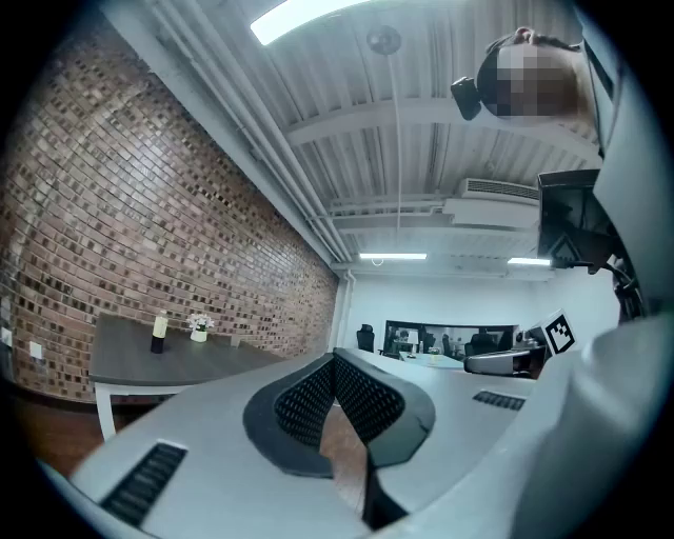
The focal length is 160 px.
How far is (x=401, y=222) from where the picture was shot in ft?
7.71

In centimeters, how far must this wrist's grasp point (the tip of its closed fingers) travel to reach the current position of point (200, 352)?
112.0

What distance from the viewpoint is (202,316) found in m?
0.95

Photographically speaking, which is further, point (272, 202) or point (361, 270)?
point (361, 270)

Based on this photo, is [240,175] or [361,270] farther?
[361,270]

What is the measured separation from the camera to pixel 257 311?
5.719 ft

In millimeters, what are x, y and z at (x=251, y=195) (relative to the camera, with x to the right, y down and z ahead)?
(-949, -822, 1551)

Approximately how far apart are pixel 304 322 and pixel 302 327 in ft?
0.36

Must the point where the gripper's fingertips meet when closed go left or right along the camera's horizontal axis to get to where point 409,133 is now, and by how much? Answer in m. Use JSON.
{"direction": "right", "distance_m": 0.748}

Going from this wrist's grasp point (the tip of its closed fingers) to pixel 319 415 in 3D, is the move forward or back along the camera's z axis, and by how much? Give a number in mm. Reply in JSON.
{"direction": "back", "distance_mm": 37}

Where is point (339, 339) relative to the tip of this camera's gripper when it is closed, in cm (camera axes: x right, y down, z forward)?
(6.1, 162.6, 349.4)

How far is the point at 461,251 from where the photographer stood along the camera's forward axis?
286.4 cm

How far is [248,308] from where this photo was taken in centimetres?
161.1

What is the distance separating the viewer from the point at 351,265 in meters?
3.66

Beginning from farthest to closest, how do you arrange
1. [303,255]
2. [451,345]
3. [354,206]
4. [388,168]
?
1. [451,345]
2. [303,255]
3. [354,206]
4. [388,168]

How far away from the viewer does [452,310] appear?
3302 millimetres

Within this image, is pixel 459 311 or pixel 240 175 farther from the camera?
pixel 459 311

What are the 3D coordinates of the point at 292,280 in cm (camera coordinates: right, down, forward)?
(-68.3, 17.5, 238.9)

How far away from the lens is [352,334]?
144.63 inches

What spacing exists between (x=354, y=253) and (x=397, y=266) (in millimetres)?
1055

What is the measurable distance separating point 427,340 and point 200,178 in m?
4.74

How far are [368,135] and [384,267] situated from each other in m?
2.59

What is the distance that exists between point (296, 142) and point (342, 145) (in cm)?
55.0

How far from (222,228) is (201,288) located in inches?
22.75

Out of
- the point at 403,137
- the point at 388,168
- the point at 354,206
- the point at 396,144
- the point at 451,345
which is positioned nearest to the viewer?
the point at 403,137

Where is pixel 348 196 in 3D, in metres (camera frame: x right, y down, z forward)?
(0.174, -1.124, 2.319)

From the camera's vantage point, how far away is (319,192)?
2.29 m
